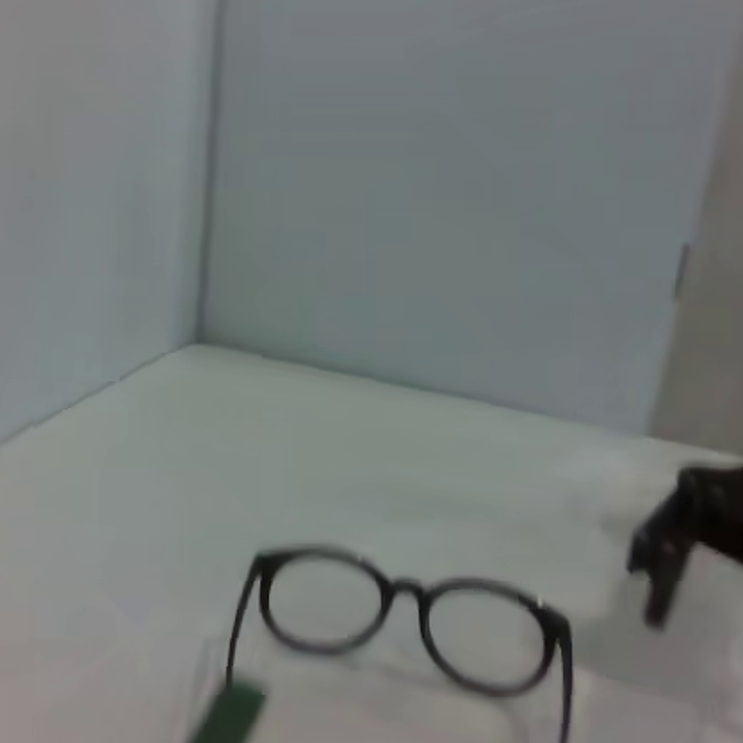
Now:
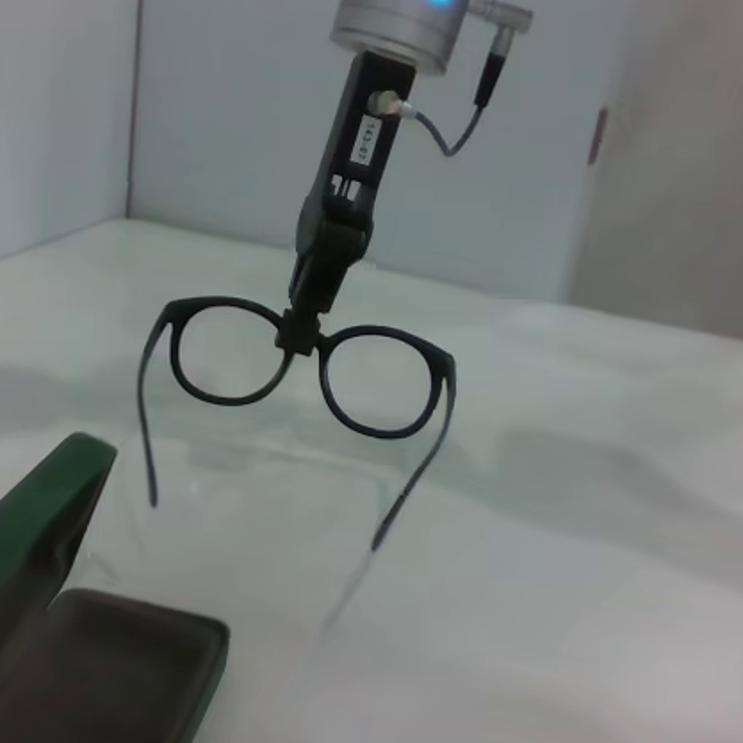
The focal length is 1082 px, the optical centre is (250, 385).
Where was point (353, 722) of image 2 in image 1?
out of view
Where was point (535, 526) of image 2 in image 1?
[670, 727]
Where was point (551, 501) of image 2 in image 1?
[681, 693]
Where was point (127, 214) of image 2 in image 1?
[197, 339]
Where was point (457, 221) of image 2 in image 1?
[538, 351]
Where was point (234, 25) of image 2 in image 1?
[310, 157]
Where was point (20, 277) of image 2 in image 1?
[104, 419]
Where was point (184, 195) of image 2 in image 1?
[257, 319]
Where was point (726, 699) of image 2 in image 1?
out of view
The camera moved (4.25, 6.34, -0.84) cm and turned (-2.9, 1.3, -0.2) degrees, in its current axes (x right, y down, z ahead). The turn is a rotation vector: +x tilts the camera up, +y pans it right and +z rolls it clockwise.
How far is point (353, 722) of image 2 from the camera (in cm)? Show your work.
Match in image 1: out of view, so can't triangulate
Estimated depth ≈ 36.6 cm
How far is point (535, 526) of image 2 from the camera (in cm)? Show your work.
Match in image 1: (670, 727)
Lens distortion: small
Corrected for the turn = (670, 727) rotated by (2.9, -1.3, 0.2) degrees = (635, 666)
Shift in y = 666 − 526 = 140 px
Pixels from centre = 666 − 385 = 281 px
Depth = (focal length × move down − pixels from centre × move ahead) ÷ shift = (1082 × 6.34 − 281 × (-0.84)) ÷ 140 = (6859.88 − (-236.04)) ÷ 140 = 7095.92 ÷ 140 = 50.7 cm
